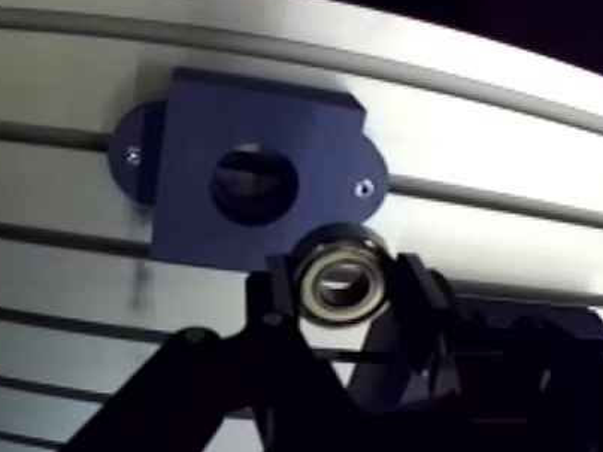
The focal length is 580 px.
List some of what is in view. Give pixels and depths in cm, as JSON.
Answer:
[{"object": "round empty bore", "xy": [252, 181], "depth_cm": 24.3}, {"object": "bearing", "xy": [342, 276], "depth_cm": 19.2}]

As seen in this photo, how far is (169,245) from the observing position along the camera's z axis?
22.9 cm

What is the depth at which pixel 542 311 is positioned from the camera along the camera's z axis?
294 millimetres

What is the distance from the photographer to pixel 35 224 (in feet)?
0.795

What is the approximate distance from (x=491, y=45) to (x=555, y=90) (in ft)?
0.136

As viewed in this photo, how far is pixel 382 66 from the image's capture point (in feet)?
0.778

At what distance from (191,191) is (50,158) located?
69 mm

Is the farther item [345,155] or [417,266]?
[345,155]

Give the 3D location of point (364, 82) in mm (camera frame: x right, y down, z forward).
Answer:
(27, -60, 234)

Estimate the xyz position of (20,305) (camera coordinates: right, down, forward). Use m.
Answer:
(-0.140, 0.040, 0.261)

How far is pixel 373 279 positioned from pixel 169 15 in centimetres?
12.7

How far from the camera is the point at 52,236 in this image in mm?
254

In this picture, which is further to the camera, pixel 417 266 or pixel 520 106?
pixel 520 106

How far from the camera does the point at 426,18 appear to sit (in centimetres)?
22.6

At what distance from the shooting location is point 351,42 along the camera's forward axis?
8.85 inches

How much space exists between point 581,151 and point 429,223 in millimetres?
88

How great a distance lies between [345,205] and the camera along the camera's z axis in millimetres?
246

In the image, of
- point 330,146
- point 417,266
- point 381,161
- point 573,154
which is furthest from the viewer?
point 573,154
